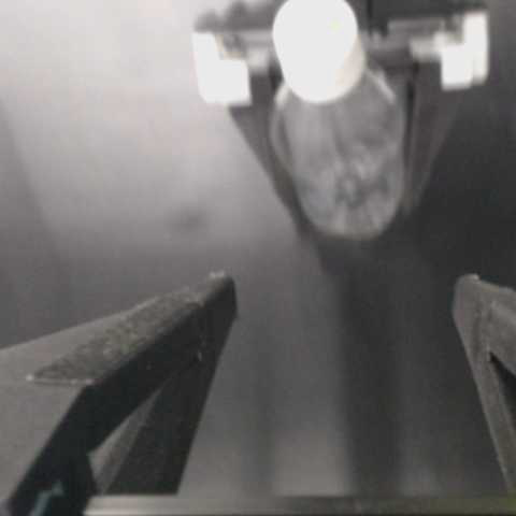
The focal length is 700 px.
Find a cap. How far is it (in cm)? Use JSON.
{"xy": [314, 45], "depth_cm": 25.1}
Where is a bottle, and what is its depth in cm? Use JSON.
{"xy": [344, 161], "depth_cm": 32.4}
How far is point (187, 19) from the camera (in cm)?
47.9
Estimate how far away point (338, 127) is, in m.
0.298
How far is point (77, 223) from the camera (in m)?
0.461
